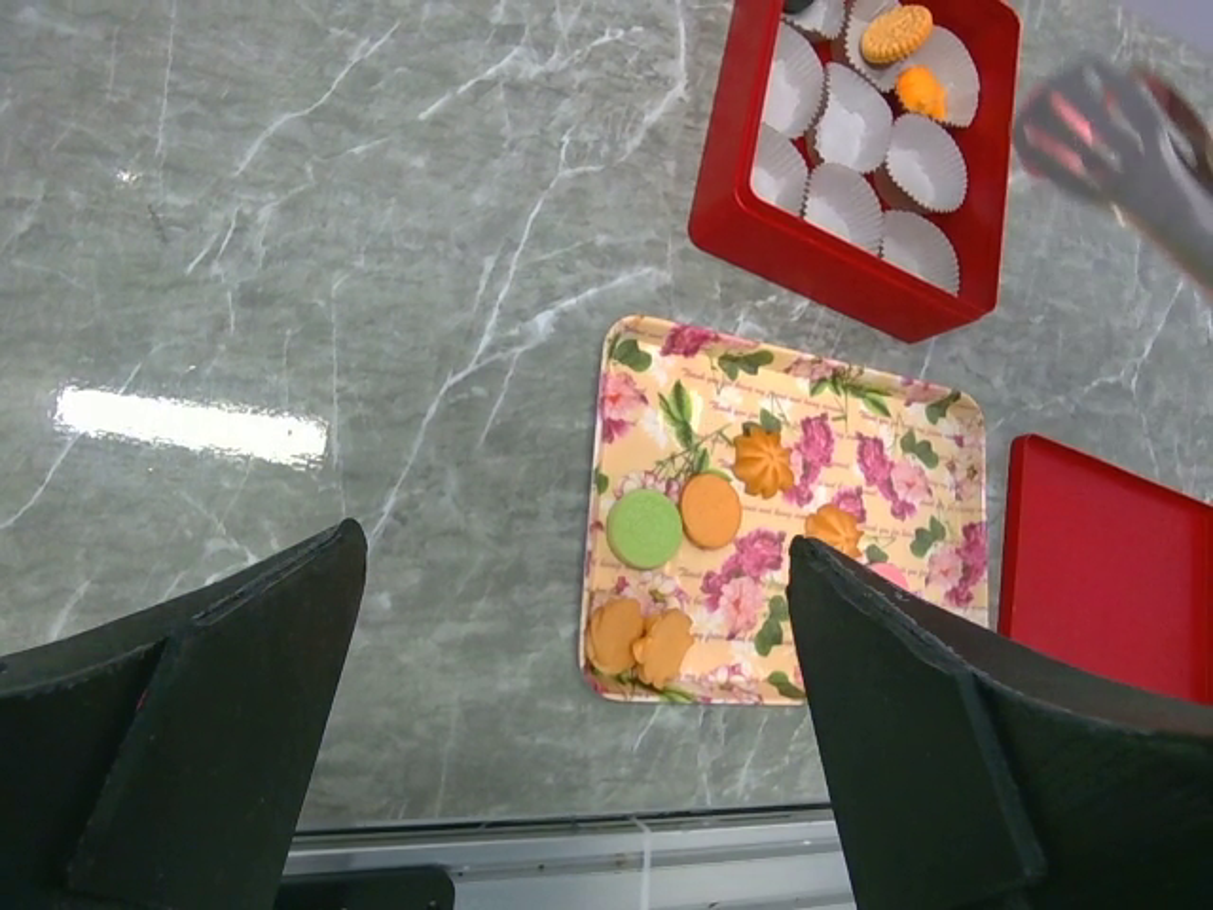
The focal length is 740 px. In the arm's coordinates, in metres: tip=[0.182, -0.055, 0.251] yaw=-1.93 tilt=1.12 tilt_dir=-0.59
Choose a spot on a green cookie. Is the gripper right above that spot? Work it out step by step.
Green cookie: pixel (641, 522)
Where the gripper would land: (391, 575)
Offset right in the picture ~ 0.132 m
Offset up in the picture ~ 0.032 m
Picture right, in the arm's axes = (cos(yaw), sin(yaw)) = (cos(-1.93), sin(-1.93)) = (-0.352, -0.936)
Picture up, in the arm's axes = (-sin(yaw), cos(yaw)) = (0.936, -0.352)
Move = offset right * picture right + offset up * picture up = 0.132 * (-0.352, -0.936) + 0.032 * (0.936, -0.352) = (-0.017, -0.135) m
Goal = tip + move = (0.182, -0.055) + (-0.017, -0.135) = (0.165, -0.190) m
Length of the move = sqrt((-0.017)**2 + (-0.135)**2) = 0.136 m
Lined up (within 0.02 m)? 0.136 >= 0.02, so no
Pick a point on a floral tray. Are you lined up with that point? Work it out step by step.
Floral tray: pixel (886, 446)
Where the gripper would land: (391, 575)
Offset right in the picture ~ 0.318 m
Offset up in the picture ~ 0.093 m
Picture right, in the arm's axes = (cos(yaw), sin(yaw)) = (cos(-1.93), sin(-1.93)) = (-0.352, -0.936)
Picture up, in the arm's axes = (-sin(yaw), cos(yaw)) = (0.936, -0.352)
Move = offset right * picture right + offset up * picture up = 0.318 * (-0.352, -0.936) + 0.093 * (0.936, -0.352) = (-0.025, -0.330) m
Goal = tip + move = (0.182, -0.055) + (-0.025, -0.330) = (0.157, -0.385) m
Length of the move = sqrt((-0.025)**2 + (-0.330)**2) = 0.331 m
Lined up (within 0.02 m)? 0.331 >= 0.02, so no
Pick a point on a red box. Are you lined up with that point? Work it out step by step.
Red box: pixel (740, 228)
Where the gripper would land: (391, 575)
Offset right in the picture ~ 0.179 m
Offset up in the picture ~ 0.203 m
Picture right, in the arm's axes = (cos(yaw), sin(yaw)) = (cos(-1.93), sin(-1.93)) = (-0.352, -0.936)
Picture up, in the arm's axes = (-sin(yaw), cos(yaw)) = (0.936, -0.352)
Move = offset right * picture right + offset up * picture up = 0.179 * (-0.352, -0.936) + 0.203 * (0.936, -0.352) = (0.127, -0.239) m
Goal = tip + move = (0.182, -0.055) + (0.127, -0.239) = (0.309, -0.294) m
Length of the move = sqrt(0.127**2 + (-0.239)**2) = 0.271 m
Lined up (within 0.02 m)? 0.271 >= 0.02, so no
